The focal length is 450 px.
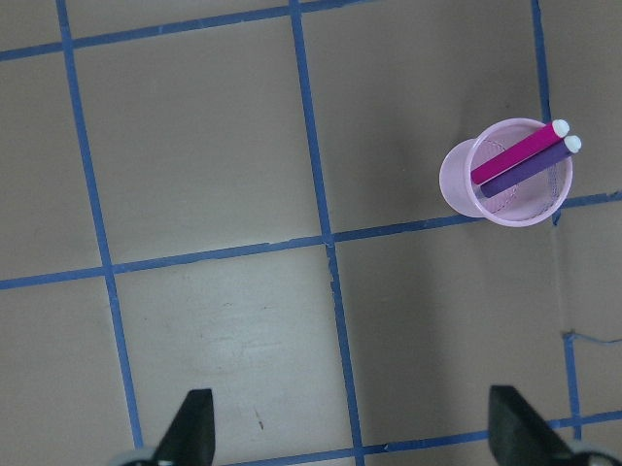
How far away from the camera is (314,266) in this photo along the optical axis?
48.3 cm

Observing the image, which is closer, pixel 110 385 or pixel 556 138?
pixel 556 138

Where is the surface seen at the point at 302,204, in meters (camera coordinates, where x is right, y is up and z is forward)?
(-0.012, 0.032, 0.478)

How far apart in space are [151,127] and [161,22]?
10.8 centimetres

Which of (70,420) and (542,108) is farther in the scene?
(70,420)

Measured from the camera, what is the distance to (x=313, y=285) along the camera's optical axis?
48.5cm

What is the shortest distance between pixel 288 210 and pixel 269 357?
0.532 feet

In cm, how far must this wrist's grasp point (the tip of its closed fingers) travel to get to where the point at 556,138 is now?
30.1

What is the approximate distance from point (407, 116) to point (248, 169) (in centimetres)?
17.6

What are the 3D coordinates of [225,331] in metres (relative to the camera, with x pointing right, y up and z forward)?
(-0.095, -0.105, 0.490)

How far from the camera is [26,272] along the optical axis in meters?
0.49

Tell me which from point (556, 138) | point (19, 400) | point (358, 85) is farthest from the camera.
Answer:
point (19, 400)

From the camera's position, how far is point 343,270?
48.3 cm

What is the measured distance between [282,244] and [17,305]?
29.8cm

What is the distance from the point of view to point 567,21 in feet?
1.51

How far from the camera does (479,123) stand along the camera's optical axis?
47.0 cm

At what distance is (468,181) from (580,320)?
23.4 cm

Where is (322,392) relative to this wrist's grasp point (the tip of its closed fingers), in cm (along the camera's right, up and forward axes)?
(-0.3, -11.6, 33.4)

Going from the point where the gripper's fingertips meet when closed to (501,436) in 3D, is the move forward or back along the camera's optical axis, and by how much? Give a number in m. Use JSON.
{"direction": "back", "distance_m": 0.025}

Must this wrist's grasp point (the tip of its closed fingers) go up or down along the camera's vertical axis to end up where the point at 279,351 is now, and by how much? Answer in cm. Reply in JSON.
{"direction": "down", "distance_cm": 7.0}

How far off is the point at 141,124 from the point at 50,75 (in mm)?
108

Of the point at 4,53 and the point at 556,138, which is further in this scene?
the point at 4,53

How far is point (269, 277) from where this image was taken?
48.5cm

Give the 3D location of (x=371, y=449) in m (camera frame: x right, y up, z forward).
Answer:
(0.064, -0.238, 0.498)

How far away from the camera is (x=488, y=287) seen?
1.585ft

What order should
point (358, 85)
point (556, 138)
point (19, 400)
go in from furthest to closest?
point (19, 400)
point (358, 85)
point (556, 138)

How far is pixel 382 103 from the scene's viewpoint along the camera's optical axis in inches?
18.48
